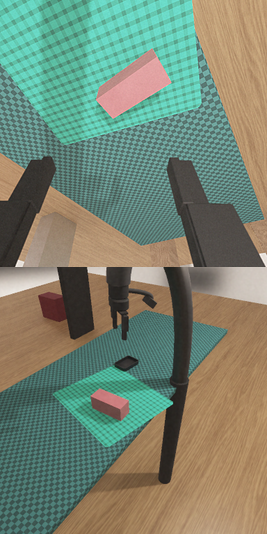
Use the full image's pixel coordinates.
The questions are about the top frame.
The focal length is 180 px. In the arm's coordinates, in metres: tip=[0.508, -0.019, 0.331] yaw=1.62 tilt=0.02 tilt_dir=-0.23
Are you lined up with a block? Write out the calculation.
Block: pixel (133, 84)
Where the gripper would land: (119, 50)
Gap right in the image ~ 0.028 m
Gap up in the image ~ -0.048 m
Image right, in the arm's axes = (cos(yaw), sin(yaw)) = (cos(1.62), sin(1.62)) = (-0.049, 0.999)
Image up, in the arm's axes = (-sin(yaw), cos(yaw)) = (-0.999, -0.049)
Move = gap right * image right + gap up * image up = 0.028 * (-0.049, 0.999) + (-0.048) * (-0.999, -0.049) = (0.047, 0.030) m
New position = tip + move = (0.508, -0.019) + (0.047, 0.030) = (0.555, 0.011) m
Length of the move = sqrt(0.047**2 + 0.030**2) = 0.056 m
Lined up (within 0.02 m)? 0.056 >= 0.02, so no
